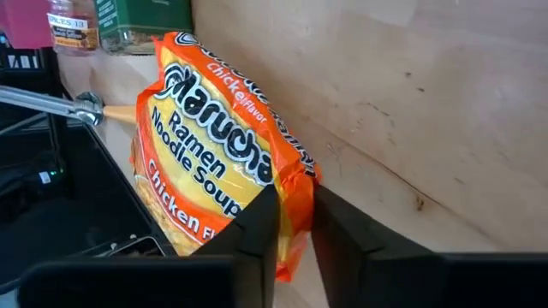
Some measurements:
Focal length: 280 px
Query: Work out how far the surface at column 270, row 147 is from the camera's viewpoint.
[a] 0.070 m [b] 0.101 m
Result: b
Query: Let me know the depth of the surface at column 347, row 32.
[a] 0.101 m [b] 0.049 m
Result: a
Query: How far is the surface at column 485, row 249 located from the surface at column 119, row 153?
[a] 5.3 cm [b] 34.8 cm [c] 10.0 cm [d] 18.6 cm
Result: b
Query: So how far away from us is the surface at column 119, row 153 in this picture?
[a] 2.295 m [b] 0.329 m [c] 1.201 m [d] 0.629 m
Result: b
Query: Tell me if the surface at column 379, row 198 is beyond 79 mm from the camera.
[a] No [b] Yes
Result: b
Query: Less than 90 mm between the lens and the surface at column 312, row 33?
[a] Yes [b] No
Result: b
